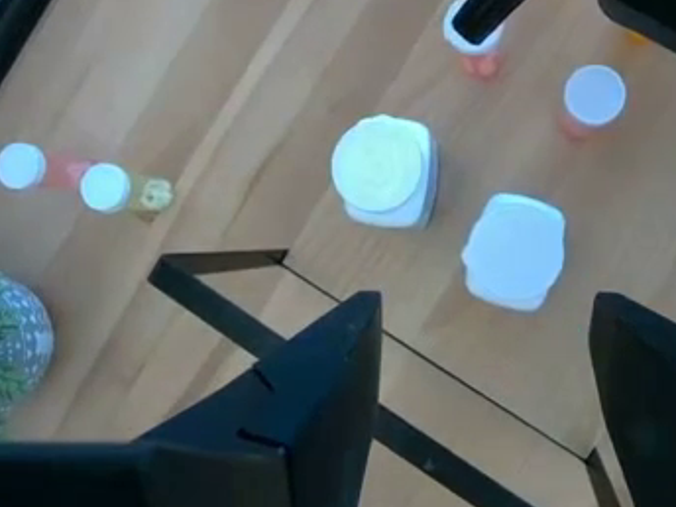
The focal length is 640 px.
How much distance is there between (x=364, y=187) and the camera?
0.271 m

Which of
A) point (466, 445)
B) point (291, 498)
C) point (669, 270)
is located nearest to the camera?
point (291, 498)

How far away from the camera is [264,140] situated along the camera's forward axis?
0.419m

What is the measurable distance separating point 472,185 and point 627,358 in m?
0.264

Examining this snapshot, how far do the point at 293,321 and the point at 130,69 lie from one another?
0.202 m

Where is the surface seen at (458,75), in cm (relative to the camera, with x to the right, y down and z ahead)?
(6.7, -9.8, 34.1)

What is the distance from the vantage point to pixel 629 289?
0.321 meters

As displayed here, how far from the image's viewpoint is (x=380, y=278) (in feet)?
1.164

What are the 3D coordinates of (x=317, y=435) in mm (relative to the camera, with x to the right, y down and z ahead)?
(-2, 20, 74)

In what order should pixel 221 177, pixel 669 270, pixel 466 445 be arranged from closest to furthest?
pixel 669 270 → pixel 466 445 → pixel 221 177

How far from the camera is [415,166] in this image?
26.6 centimetres

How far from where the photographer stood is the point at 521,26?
332 mm

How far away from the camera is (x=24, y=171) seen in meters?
0.389

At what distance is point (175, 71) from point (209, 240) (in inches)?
4.53

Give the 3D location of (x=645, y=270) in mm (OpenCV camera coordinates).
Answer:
(162, 9, 318)

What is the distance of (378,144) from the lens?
269 millimetres

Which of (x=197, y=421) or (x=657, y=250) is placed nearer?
(x=197, y=421)

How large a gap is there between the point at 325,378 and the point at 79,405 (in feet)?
1.388

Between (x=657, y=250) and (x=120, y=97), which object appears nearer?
(x=657, y=250)

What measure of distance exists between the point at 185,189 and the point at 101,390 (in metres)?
0.145

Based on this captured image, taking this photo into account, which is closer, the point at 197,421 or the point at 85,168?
the point at 197,421

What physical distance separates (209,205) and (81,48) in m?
0.143

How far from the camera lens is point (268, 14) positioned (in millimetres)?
417
